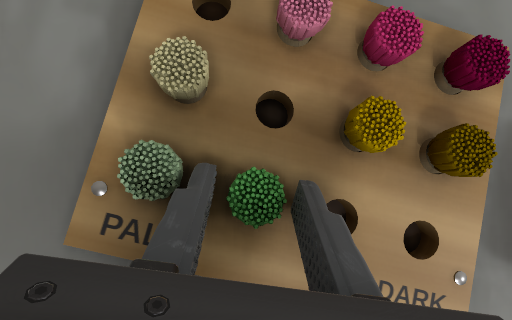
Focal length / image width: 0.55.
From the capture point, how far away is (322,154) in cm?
16.8

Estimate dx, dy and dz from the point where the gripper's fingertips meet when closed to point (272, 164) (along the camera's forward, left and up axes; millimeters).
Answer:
(12, -10, 12)

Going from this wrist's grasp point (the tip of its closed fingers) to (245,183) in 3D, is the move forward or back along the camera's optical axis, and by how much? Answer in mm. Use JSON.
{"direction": "back", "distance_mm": 18}

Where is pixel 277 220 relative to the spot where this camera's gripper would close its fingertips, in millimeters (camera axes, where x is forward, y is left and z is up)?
(9, -13, -19)

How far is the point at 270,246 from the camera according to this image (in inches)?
6.26

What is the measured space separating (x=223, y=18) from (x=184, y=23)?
2.3cm

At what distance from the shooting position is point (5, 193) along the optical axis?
0.168m

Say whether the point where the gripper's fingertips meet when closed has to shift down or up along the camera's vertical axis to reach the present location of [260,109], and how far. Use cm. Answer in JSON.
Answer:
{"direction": "up", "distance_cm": 4.7}

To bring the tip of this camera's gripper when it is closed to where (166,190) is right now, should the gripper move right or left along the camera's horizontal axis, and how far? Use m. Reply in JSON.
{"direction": "left", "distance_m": 0.040}

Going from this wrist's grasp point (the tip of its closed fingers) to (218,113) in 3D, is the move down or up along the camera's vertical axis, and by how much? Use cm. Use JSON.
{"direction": "up", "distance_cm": 4.2}

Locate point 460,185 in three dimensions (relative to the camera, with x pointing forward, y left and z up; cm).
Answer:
(17.6, -12.6, -1.6)

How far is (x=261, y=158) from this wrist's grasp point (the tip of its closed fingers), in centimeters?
2.0

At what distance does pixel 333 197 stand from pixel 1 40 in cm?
22.3

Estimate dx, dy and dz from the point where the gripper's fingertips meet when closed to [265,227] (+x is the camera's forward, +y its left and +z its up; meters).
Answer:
(0.008, -0.006, -0.023)

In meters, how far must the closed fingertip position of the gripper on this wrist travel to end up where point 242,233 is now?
0.027

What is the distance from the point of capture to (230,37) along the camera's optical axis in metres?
0.168

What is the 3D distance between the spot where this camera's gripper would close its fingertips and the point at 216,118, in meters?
0.046

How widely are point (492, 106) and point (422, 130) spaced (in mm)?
52

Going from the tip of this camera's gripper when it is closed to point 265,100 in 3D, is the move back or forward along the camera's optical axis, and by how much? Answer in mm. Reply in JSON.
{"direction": "forward", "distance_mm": 31}

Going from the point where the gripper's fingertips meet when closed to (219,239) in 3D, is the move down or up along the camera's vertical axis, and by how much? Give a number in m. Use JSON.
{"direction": "down", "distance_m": 0.028}
